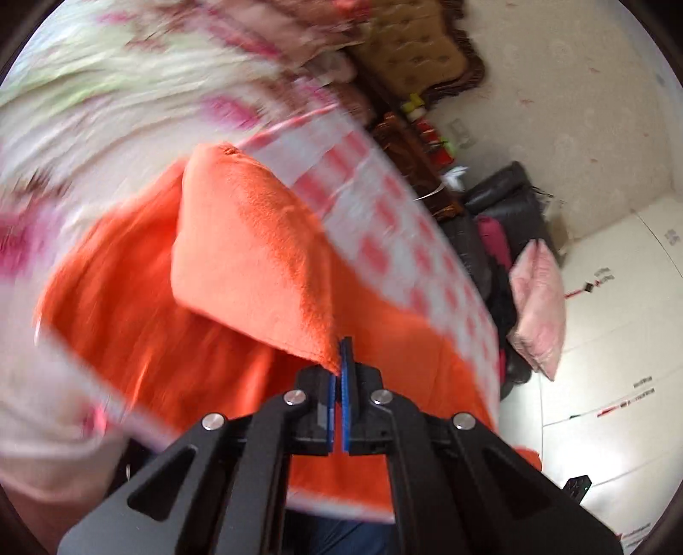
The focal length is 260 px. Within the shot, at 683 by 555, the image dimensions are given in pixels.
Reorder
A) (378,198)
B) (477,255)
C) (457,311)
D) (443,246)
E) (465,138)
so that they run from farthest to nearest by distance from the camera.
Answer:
(465,138)
(477,255)
(443,246)
(457,311)
(378,198)

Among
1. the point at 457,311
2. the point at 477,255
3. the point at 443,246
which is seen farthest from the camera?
the point at 477,255

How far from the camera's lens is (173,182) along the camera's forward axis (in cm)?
17.8

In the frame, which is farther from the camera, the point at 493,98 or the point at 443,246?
the point at 493,98

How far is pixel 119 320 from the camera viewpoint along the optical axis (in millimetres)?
130

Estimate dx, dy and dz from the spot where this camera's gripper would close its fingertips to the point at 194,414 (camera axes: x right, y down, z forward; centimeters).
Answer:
(-9.4, 5.1, 0.5)

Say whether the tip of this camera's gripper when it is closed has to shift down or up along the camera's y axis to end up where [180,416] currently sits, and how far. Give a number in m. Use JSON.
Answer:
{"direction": "down", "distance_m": 0.051}

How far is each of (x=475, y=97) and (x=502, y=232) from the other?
0.78 m

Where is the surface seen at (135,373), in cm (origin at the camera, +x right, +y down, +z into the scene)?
(-13.2, 5.9, 12.4)

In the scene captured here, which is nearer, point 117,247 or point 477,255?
point 117,247

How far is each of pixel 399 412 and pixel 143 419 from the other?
0.505ft

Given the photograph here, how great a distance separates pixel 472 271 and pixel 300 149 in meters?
0.76

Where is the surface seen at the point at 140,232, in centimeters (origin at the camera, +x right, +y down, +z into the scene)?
(-15.1, -3.7, 15.4)

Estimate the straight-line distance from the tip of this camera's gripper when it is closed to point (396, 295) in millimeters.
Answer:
239

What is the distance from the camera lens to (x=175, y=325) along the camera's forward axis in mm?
154

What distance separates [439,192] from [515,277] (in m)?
0.56

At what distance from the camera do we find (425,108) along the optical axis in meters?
1.14

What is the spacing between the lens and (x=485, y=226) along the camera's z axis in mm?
1097

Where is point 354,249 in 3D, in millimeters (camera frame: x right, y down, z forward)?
(17, -40, 324)

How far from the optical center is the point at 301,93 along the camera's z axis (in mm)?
664

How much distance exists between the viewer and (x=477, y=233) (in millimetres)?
1081

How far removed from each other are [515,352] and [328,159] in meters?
1.31

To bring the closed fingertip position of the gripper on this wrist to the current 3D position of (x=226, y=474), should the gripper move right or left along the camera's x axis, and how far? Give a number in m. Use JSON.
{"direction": "left", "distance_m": 0.032}

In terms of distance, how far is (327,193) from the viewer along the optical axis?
32.6cm

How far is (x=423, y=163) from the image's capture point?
3.327 feet

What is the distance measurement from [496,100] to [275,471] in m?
1.67
